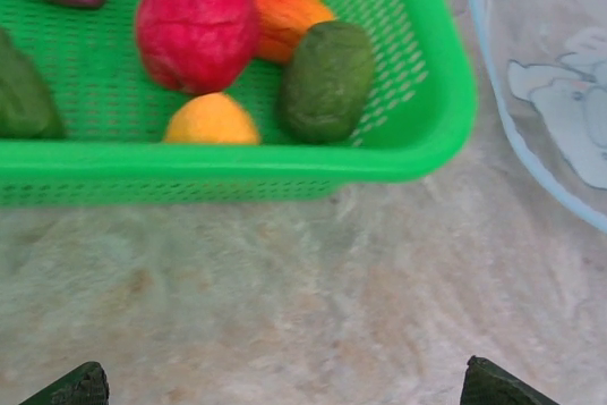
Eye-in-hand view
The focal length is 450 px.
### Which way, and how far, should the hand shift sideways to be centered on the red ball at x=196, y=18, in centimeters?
Left by 4.7 centimeters.

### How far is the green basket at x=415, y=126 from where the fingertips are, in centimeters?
Approximately 18.4 centimeters.

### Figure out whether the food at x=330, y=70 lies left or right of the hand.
Right.

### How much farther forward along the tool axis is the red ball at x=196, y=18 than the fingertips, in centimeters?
Approximately 19.3 centimeters.

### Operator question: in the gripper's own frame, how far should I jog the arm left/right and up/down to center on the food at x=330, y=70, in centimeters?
Right by 2.6 centimeters / up by 3.8 centimeters.

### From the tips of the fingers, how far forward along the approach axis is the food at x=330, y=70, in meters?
Approximately 0.195 meters.

